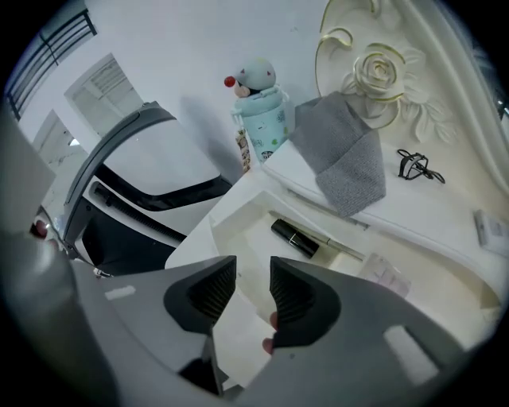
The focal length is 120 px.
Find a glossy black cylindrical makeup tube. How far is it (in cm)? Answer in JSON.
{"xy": [294, 238], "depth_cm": 16.1}
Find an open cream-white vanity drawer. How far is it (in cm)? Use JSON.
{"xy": [238, 213], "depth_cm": 18.3}
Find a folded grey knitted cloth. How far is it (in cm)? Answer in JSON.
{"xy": [341, 158], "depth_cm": 10.7}
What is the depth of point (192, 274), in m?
0.064
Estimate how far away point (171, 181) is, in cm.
33.8
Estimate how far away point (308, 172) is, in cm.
13.5
